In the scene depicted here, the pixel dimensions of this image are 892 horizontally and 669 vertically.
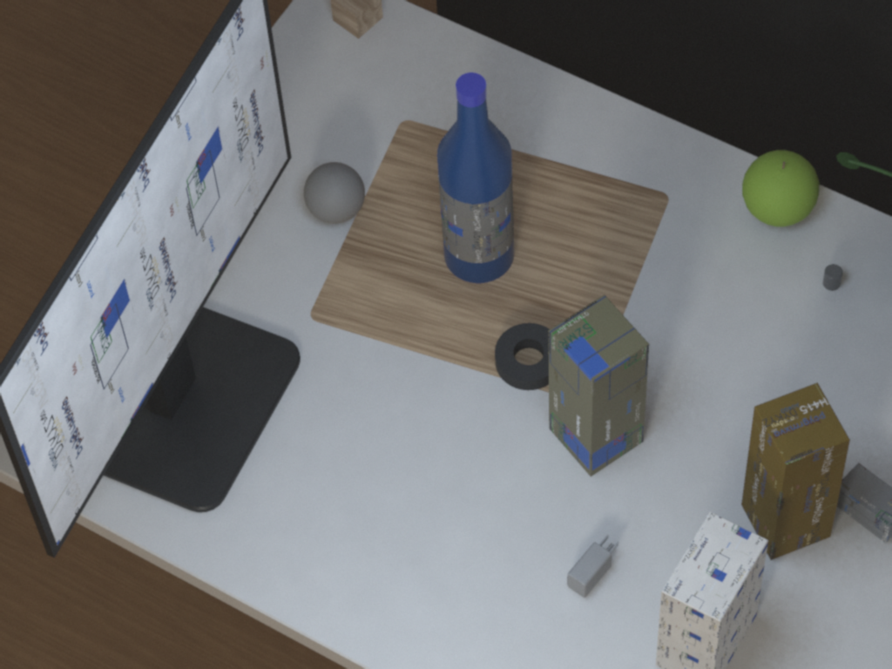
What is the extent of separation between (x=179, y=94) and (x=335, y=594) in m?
0.539

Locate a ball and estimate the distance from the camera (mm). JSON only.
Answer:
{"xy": [334, 192], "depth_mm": 2702}

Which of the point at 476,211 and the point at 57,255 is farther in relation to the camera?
the point at 57,255

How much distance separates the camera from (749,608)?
2431mm

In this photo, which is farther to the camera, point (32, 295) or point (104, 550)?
point (32, 295)

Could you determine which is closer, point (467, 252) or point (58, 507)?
point (58, 507)

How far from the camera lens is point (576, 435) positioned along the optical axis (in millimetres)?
2546

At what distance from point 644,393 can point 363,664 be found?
0.385 m

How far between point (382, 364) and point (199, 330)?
0.198 meters

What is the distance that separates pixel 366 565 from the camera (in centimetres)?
253.8

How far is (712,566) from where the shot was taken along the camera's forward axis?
234.0 centimetres

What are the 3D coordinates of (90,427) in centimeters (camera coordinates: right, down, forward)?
(-33.6, 8.8, 239.1)

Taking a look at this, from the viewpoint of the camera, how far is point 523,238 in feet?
8.976

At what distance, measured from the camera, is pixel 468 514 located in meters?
2.564

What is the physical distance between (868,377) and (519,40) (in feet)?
2.904

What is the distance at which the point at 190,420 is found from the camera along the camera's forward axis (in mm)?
2622

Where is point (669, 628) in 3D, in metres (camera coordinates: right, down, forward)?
(0.211, 0.277, 2.384)

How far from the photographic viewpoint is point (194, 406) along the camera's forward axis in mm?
2630
